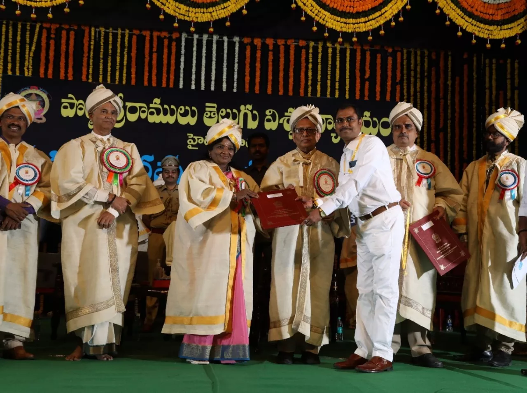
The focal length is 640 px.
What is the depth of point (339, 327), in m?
5.980
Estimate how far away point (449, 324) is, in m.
7.062
